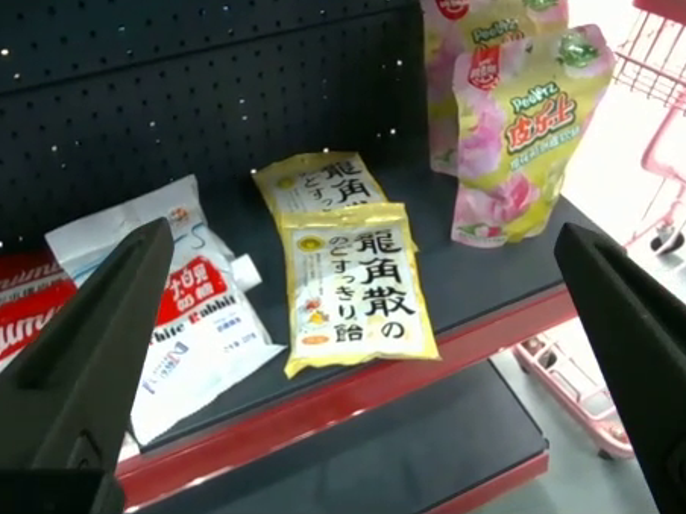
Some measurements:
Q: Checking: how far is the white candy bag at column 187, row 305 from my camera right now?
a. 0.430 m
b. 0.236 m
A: a
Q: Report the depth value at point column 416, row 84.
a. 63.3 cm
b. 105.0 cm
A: a
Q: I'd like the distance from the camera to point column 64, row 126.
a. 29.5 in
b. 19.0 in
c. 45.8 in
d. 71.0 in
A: b
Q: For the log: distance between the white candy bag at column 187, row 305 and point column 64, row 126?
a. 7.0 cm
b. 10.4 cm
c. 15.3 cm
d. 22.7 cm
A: d
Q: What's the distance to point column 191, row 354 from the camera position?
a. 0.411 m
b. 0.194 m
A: a
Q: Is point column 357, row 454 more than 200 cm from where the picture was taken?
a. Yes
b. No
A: b
